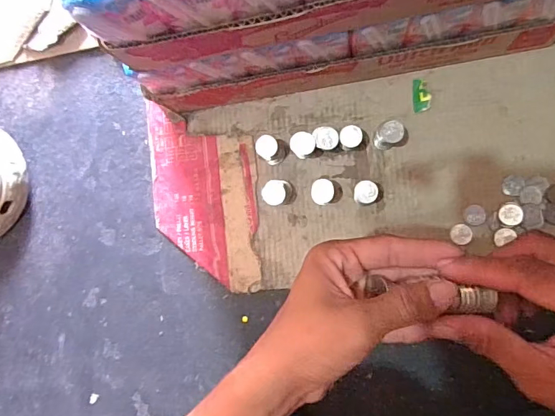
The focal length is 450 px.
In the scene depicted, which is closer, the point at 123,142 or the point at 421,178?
the point at 421,178

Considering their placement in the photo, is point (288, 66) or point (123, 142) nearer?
point (288, 66)

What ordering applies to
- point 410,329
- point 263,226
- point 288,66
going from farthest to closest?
1. point 263,226
2. point 288,66
3. point 410,329

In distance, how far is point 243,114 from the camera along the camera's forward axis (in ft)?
1.660

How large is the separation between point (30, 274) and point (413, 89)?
0.499m

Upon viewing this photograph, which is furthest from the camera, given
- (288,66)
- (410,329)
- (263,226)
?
(263,226)

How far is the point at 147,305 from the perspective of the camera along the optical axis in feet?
1.712

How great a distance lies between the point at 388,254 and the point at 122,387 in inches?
15.38

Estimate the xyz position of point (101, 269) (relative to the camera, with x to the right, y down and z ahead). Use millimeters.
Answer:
(-209, 72, 532)

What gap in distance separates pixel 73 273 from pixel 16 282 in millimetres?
79

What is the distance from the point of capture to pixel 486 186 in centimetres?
46.0

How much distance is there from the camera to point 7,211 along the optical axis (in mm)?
527

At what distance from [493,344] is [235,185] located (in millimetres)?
321

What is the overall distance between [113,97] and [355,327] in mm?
431

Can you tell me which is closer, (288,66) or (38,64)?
(288,66)

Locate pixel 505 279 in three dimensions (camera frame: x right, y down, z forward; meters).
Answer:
(0.122, 0.038, 0.240)

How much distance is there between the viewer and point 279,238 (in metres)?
0.496

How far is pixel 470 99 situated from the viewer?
462 millimetres

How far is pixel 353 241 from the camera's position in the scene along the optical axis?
0.284 m

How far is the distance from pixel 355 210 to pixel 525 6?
24.1 cm

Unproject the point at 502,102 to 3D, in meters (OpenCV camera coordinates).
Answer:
(0.233, -0.109, 0.458)

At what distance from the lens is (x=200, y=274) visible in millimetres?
512

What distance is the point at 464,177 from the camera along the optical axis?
46.5cm
